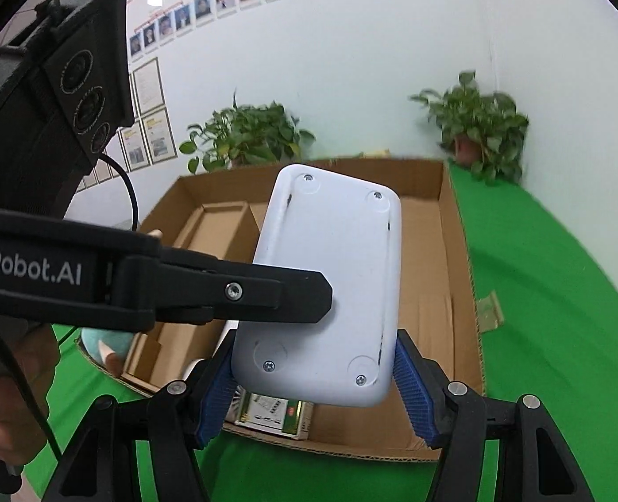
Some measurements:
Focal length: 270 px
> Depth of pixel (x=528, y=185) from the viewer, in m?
0.67
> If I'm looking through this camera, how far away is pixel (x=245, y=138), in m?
0.93
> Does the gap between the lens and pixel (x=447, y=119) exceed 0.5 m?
Yep
